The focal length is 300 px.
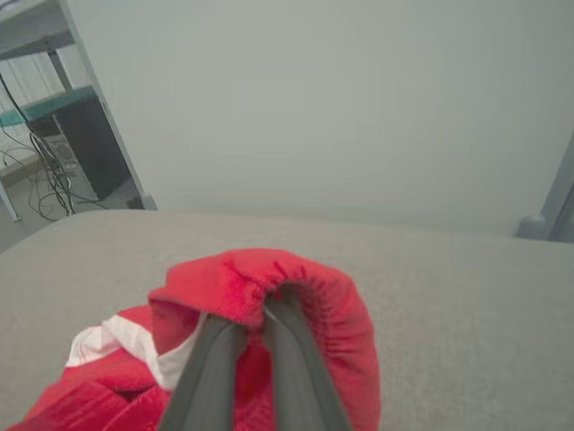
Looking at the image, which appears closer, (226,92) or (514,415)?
(514,415)

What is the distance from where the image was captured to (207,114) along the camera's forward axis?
620 mm

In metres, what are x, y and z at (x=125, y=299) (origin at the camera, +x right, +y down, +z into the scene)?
(-0.177, 0.092, 0.305)

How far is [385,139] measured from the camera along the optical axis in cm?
57.0

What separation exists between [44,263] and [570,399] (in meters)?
0.570

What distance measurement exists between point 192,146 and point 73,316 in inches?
18.64

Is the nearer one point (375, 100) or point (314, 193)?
point (375, 100)

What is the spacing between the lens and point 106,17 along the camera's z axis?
541mm

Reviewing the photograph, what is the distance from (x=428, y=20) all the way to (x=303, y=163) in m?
0.309

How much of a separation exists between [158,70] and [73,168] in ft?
2.460

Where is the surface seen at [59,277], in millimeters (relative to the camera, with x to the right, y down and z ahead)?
(-300, 82, 355)

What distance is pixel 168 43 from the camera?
0.550 meters

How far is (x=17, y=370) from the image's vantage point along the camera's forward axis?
24.2 centimetres

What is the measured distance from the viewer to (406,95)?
20.32 inches

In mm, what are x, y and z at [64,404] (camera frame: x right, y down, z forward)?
(-129, 111, 155)

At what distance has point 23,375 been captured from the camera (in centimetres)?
23.8

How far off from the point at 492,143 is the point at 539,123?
65 millimetres

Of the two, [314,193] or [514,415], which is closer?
[514,415]

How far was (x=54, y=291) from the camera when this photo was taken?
0.332 meters

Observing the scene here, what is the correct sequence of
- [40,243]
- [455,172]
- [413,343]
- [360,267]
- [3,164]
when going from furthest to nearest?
1. [3,164]
2. [455,172]
3. [40,243]
4. [360,267]
5. [413,343]

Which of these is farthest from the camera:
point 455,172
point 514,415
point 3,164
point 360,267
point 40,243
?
point 3,164

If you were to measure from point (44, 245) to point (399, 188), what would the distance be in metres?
0.651

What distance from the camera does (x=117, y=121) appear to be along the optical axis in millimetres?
681
